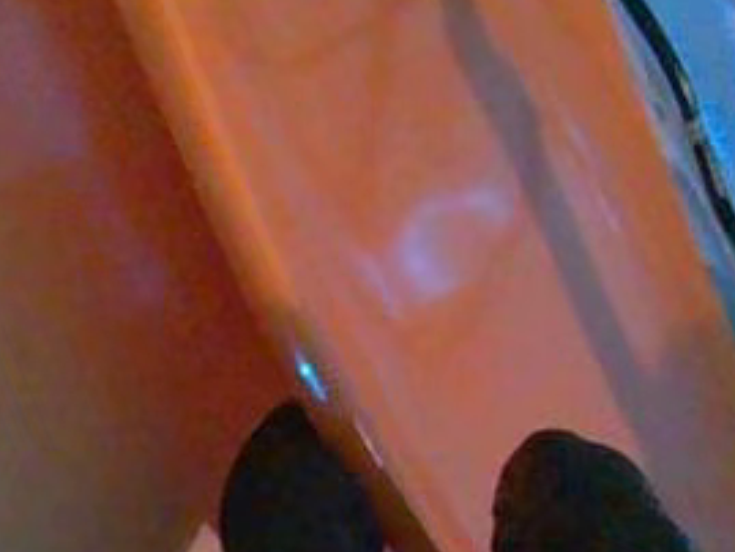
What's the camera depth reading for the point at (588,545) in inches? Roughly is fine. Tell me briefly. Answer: It's about 3 inches away.
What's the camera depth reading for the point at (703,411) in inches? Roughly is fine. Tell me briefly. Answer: It's about 9 inches away.
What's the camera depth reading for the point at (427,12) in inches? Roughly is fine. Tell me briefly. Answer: It's about 8 inches away.
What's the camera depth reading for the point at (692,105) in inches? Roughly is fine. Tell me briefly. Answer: It's about 15 inches away.
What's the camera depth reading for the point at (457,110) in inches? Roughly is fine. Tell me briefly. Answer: It's about 8 inches away.
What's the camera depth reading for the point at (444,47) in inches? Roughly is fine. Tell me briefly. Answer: It's about 8 inches away.
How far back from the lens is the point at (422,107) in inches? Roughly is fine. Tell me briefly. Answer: Close to 7 inches.
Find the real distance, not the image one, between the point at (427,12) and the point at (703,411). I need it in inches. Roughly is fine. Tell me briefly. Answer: Somewhere around 4 inches.
